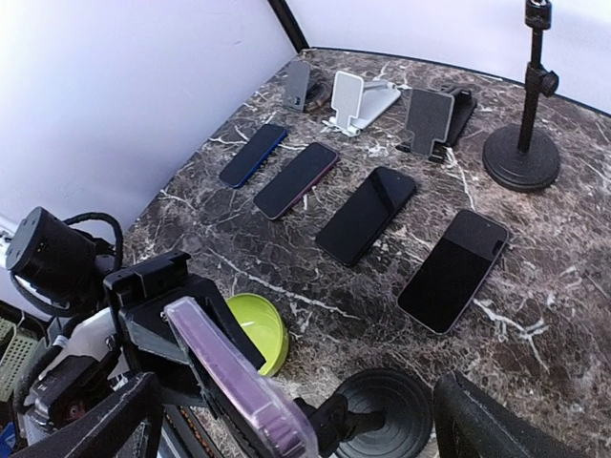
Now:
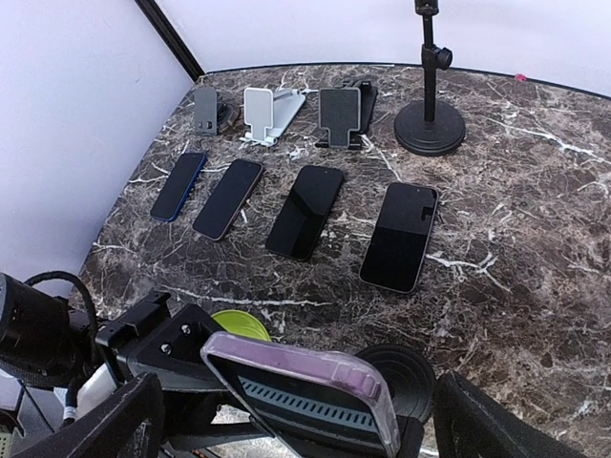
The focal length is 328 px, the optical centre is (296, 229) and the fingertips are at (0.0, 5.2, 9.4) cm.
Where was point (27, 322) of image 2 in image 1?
[51, 256]
